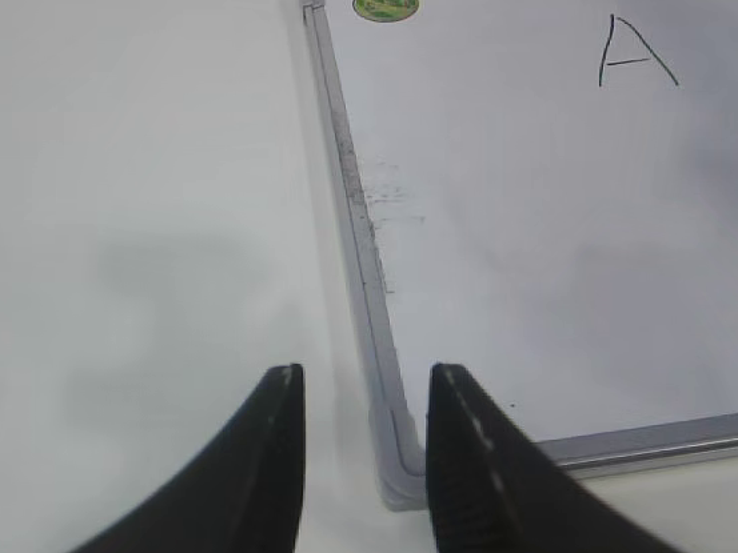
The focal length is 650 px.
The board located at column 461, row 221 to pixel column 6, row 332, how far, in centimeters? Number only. 26.4
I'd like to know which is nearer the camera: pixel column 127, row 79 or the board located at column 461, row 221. board located at column 461, row 221
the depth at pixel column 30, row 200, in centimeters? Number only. 41.4
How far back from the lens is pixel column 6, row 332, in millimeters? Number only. 358
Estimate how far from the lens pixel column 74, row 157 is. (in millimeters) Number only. 436
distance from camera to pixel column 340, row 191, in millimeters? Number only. 414
